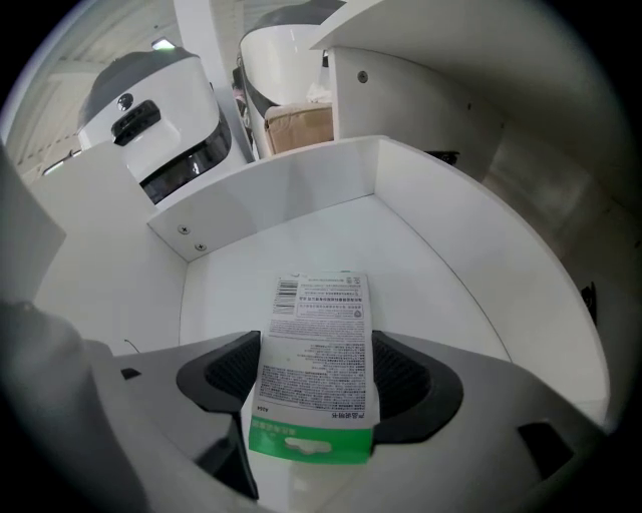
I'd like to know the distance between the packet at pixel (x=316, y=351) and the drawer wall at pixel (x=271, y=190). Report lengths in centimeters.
15.2
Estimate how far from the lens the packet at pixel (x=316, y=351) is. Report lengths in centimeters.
7.6
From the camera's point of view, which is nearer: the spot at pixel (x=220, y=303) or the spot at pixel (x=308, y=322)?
spot at pixel (x=308, y=322)
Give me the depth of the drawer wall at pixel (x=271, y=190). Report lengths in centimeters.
15.0
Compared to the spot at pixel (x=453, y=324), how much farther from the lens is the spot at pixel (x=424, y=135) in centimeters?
6.9
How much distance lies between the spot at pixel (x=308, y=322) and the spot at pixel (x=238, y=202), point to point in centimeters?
13.9
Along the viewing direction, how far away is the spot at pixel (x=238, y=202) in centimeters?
14.5
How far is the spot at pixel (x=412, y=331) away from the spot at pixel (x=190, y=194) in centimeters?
24.0
